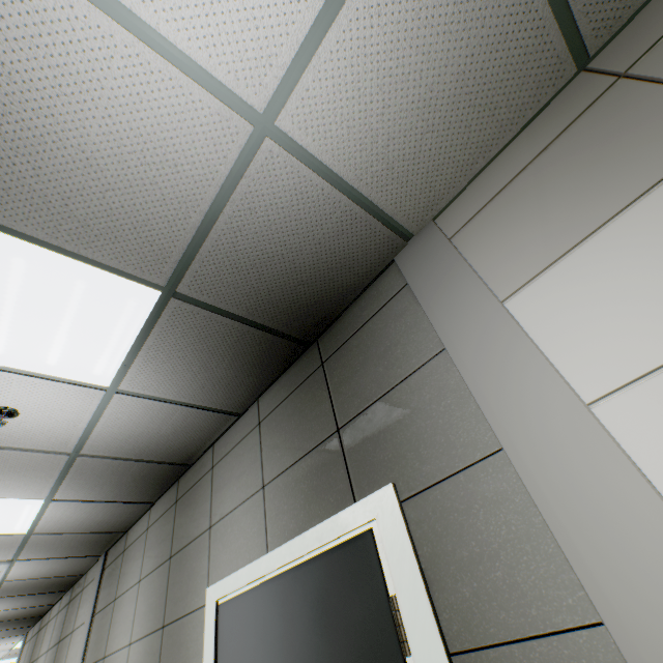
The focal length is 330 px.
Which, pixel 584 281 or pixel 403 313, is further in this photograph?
pixel 403 313

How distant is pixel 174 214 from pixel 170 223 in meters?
0.05

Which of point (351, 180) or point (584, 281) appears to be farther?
point (351, 180)

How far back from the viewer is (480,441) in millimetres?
1275

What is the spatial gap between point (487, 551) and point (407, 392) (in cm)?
68

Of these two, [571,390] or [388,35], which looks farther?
[388,35]

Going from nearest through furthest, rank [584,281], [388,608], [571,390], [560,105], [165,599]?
[571,390] < [584,281] < [388,608] < [560,105] < [165,599]

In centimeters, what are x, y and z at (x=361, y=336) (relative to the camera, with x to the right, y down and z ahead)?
(18, 3, 202)

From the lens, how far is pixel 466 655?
109 cm

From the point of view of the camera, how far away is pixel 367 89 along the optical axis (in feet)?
4.37

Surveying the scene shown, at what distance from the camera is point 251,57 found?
1.19 meters

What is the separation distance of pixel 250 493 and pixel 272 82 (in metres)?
2.42

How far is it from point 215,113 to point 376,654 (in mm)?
2201

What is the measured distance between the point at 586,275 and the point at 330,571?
1.69 m

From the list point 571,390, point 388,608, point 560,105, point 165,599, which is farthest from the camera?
point 165,599

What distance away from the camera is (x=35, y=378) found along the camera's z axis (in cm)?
208

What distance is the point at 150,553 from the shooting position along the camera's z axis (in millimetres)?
3461

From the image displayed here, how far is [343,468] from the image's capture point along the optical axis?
1.77m

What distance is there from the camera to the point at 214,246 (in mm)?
1684

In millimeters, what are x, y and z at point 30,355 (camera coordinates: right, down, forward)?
(-1766, 143, 1945)

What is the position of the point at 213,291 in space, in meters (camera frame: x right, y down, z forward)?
(-0.67, -0.23, 1.88)

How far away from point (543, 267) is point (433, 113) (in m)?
0.81

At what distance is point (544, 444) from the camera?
108cm
